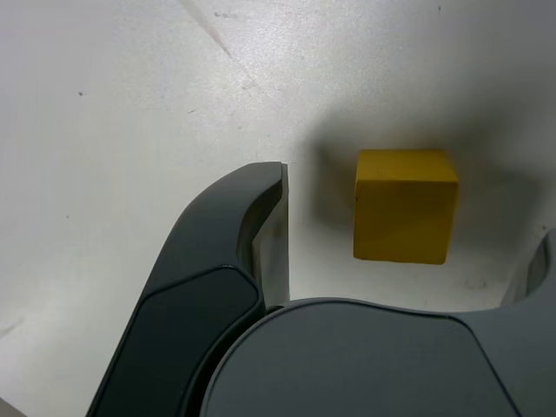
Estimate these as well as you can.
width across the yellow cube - 4.1 centimeters
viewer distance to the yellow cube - 14.4 centimeters
